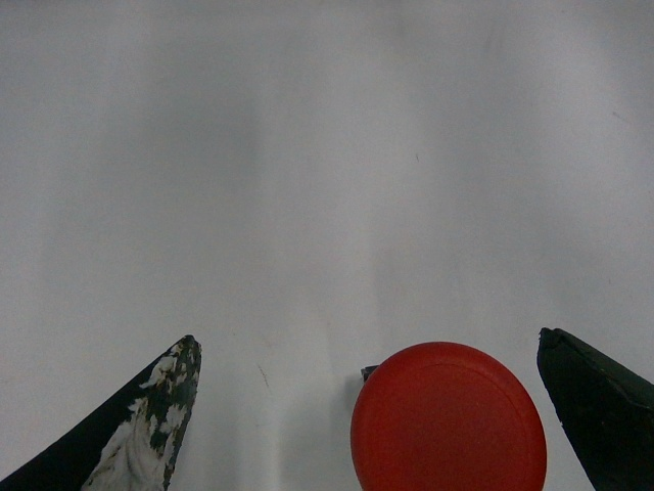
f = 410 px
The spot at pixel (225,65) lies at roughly 19.2 cm from the camera.
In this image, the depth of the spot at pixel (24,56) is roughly 19.3 cm.
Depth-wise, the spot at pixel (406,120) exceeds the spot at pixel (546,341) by 8.8 cm.
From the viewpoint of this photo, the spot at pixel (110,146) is 17.9 cm away.
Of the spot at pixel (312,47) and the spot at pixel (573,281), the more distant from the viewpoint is the spot at pixel (312,47).
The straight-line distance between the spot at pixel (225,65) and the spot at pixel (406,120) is 8.8 cm.
